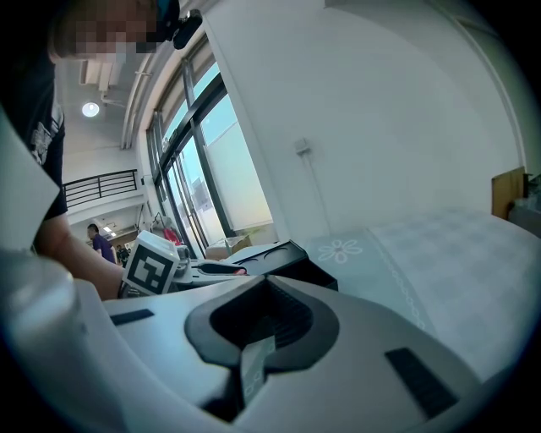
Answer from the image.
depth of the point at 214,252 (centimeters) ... 123.3
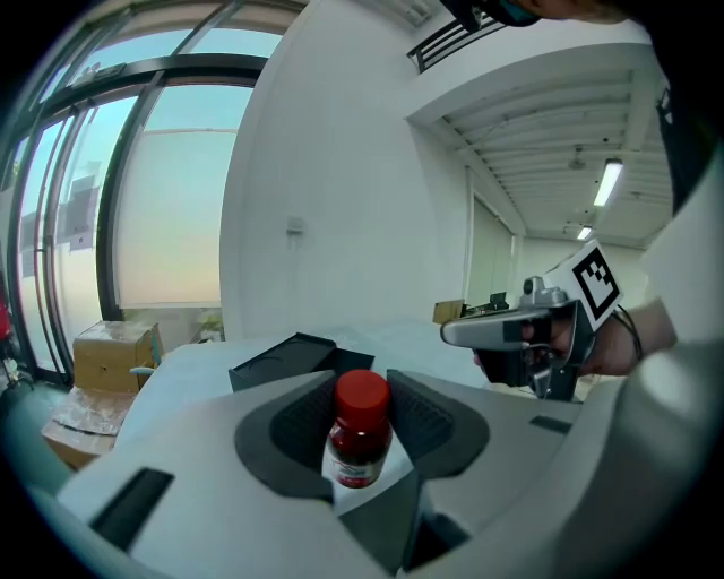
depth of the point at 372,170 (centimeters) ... 101.9
